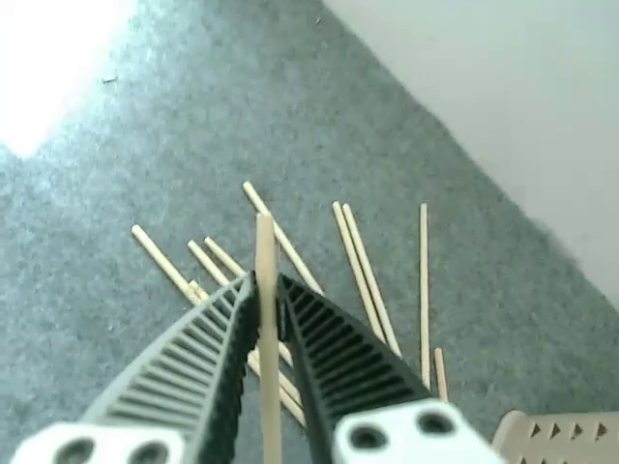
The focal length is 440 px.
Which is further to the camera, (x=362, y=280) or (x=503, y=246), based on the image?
(x=503, y=246)

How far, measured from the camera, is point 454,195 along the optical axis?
1.297ft

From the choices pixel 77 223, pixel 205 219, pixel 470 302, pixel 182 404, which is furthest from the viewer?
pixel 470 302

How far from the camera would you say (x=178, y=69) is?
32.8 cm

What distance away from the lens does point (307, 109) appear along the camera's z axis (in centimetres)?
36.5

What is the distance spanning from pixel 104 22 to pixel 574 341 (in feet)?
1.52

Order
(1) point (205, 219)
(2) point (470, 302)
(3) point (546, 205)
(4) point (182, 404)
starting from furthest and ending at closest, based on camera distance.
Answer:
(3) point (546, 205) → (2) point (470, 302) → (1) point (205, 219) → (4) point (182, 404)

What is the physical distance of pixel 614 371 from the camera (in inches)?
15.64

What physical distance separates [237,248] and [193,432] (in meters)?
0.22

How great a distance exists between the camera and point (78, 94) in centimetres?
29.0

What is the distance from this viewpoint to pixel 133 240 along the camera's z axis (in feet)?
0.89

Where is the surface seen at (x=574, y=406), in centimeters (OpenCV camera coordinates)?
(22.1, 14.4, 36.4)

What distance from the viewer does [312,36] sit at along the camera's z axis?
399 millimetres

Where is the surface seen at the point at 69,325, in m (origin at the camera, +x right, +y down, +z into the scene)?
(-0.132, 0.051, 0.242)

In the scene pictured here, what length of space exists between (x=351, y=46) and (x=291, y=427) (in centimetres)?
33.4

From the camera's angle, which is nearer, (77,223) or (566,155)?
(77,223)

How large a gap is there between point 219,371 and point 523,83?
0.36 metres

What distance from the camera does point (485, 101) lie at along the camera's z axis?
38.6 centimetres

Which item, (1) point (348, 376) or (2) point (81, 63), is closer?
(1) point (348, 376)

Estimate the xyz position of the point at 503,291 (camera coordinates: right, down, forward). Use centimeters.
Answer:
(16.8, 5.0, 37.8)

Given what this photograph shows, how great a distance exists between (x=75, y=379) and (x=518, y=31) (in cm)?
38.3

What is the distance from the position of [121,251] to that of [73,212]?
0.04 metres

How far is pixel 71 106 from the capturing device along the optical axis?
285mm
